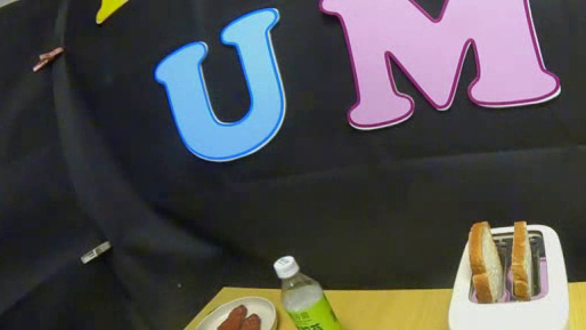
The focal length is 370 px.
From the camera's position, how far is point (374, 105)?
621 mm

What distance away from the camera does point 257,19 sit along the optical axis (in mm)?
679

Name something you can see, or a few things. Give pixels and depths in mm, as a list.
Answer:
- green bottle (317,316): 461 mm

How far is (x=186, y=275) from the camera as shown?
3.463 feet

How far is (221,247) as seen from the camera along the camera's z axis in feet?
3.088

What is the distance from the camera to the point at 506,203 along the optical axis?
558 mm

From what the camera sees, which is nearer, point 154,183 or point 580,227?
point 580,227

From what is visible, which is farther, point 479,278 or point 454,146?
point 454,146

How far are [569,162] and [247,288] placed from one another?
2.495 feet

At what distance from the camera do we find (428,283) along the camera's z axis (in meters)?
0.678

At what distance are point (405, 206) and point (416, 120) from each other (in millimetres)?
180

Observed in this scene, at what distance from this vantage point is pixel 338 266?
30.16 inches

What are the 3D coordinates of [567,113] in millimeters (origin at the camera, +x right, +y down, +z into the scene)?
(413, -117, 473)

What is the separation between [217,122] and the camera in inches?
30.82

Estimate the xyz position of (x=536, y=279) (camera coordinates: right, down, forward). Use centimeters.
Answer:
(25.0, 13.4, 31.1)

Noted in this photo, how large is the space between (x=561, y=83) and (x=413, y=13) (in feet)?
0.894

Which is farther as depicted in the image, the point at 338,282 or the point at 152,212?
the point at 152,212

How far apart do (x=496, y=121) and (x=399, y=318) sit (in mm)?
408
